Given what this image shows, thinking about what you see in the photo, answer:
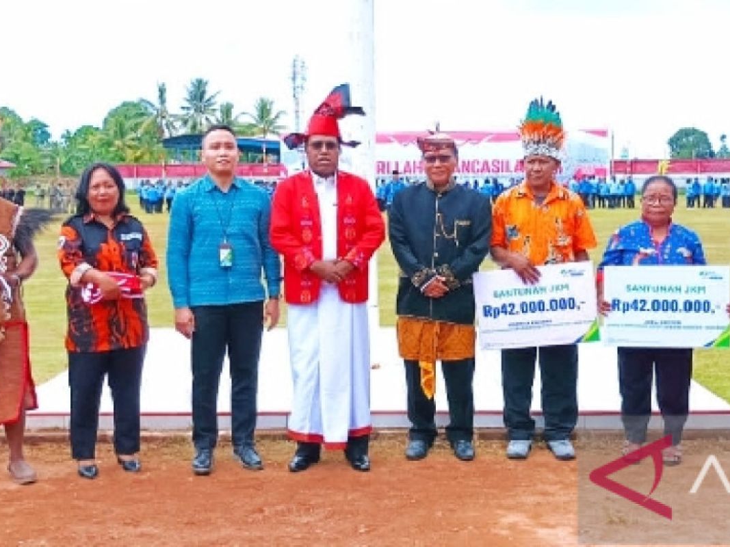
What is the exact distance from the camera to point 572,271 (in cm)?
538

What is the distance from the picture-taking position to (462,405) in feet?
18.1

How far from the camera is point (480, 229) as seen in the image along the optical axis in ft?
17.5

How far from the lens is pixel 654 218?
531cm

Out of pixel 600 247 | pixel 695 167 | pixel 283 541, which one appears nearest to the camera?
pixel 283 541

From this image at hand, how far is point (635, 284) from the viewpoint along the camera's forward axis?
17.5 feet

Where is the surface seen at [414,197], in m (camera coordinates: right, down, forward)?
(0.27, -0.41, 5.41)

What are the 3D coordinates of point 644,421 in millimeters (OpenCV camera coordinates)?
(1524, 809, 5501)

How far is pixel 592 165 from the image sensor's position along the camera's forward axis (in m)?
43.2

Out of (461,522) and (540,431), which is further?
(540,431)

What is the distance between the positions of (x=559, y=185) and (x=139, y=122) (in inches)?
2692

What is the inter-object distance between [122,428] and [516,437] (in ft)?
7.05

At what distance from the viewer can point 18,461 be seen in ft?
17.0

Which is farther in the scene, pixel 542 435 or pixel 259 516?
pixel 542 435

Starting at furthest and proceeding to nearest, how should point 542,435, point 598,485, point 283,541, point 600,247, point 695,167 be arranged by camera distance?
1. point 695,167
2. point 600,247
3. point 542,435
4. point 598,485
5. point 283,541

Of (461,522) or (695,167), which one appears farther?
(695,167)

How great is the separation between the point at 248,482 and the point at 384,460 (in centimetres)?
79

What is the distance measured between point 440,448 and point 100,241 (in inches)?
86.6

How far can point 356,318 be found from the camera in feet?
17.3

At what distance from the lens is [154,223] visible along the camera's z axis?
2924 cm

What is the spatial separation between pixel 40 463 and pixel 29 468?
0.33 m

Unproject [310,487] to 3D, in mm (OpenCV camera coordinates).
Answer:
(-272, 1065, 4977)

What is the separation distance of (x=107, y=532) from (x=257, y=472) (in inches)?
42.3
